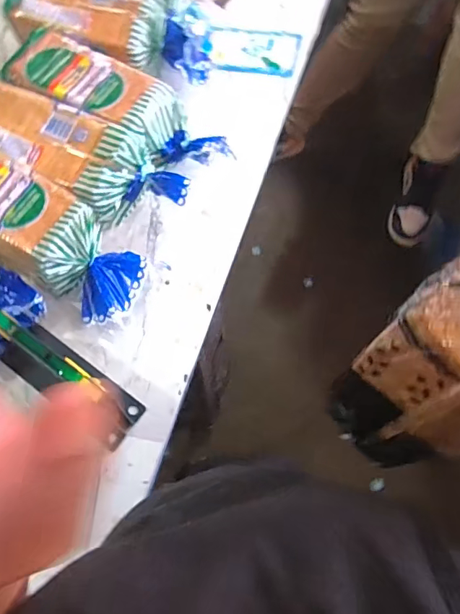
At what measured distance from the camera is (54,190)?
2.119 ft

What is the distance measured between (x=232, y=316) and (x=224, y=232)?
2.325 feet

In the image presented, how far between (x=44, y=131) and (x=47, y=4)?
0.293 meters

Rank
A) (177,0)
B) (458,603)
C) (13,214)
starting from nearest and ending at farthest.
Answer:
(458,603) → (13,214) → (177,0)

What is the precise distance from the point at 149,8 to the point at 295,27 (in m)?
0.299

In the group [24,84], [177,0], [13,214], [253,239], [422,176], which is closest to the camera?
[13,214]

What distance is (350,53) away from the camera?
151.8 centimetres

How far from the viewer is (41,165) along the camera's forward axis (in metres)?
0.665

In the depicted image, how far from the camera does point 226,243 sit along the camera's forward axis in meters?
0.755

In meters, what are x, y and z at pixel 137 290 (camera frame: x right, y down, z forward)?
(-0.137, -0.023, 0.687)

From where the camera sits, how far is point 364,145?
1.608m

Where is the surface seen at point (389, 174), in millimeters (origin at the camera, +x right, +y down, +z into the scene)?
(505, -420, 1579)

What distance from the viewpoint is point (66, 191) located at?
0.645m

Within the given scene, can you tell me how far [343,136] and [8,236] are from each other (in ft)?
4.266

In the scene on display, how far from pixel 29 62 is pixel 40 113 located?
0.385 ft

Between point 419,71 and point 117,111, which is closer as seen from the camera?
point 117,111

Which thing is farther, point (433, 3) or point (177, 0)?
point (433, 3)

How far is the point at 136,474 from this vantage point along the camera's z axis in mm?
585

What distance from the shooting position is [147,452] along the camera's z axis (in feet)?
1.964

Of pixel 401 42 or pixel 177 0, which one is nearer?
pixel 177 0

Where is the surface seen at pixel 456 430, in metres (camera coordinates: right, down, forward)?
(0.168, 0.093, 0.361)

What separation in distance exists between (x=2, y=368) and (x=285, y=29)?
0.814 m

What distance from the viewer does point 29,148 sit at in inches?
26.81
